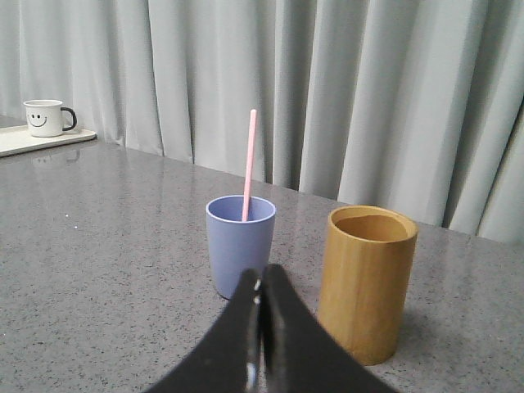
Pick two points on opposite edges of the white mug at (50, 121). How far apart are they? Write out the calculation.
True size: about 9.9 cm
Opposite edges: (50, 100), (50, 136)
Apparent size = 136 - 100 = 36 px
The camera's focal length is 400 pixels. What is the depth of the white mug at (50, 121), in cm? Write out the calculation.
Distance = focal length * true size / apparent size = 400 * 9.9 / 36 = 110.0 cm
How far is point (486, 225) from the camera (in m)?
0.652
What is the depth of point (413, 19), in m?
0.659
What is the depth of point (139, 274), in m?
0.501
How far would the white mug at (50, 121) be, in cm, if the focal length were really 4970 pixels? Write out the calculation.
Distance = focal length * true size / apparent size = 4970 * 9.9 / 36 = 1366.8 cm
